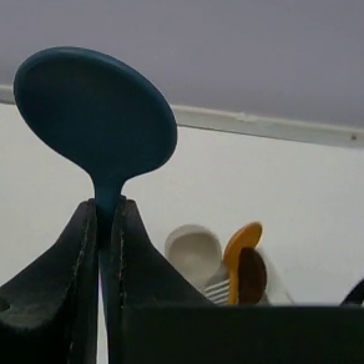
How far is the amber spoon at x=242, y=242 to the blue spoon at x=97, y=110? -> 29.6 cm.
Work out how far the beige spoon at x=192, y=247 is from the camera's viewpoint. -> 39.9 cm.
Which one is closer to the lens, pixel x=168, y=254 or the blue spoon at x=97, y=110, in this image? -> The blue spoon at x=97, y=110.
